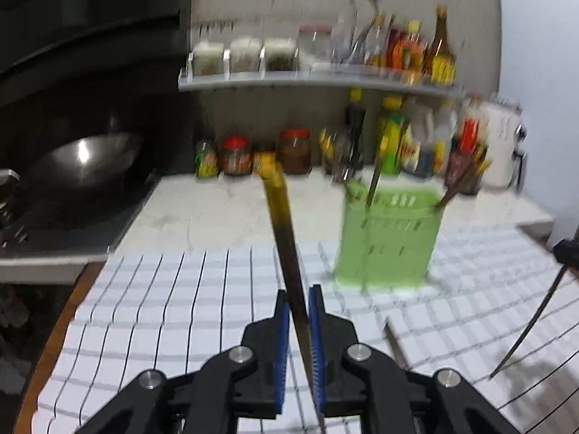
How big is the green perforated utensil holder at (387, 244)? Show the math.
Real size ≈ 14.6 cm
Edge pixels: (382, 286), (396, 188)
Size in the image = √((396 − 382)² + (286 − 188)²) = 99 px
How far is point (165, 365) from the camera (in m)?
0.277
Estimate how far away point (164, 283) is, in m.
0.402
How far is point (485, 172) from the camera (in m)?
0.764
